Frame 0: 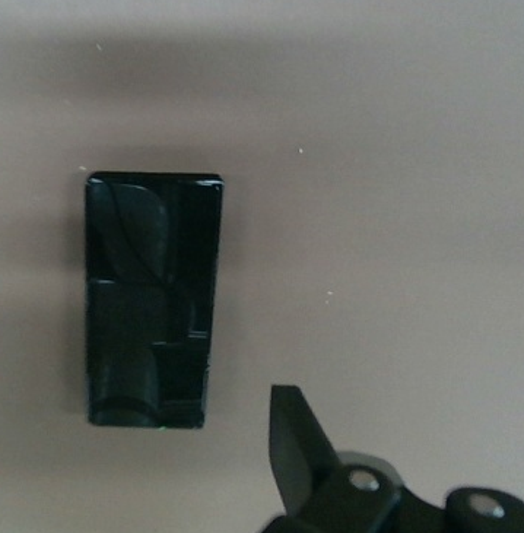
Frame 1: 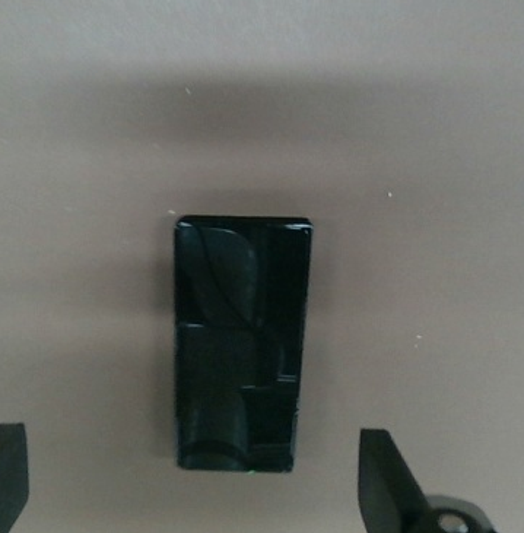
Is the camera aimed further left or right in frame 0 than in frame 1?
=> Right
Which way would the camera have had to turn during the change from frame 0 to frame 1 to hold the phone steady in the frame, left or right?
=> Right
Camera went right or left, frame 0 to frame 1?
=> Left
